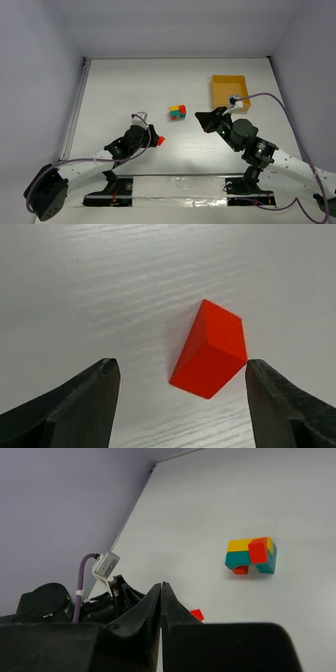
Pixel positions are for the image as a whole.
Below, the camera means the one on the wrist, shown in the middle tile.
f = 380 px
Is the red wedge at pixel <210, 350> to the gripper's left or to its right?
Right.
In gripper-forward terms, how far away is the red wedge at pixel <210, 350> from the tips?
2.0 centimeters.
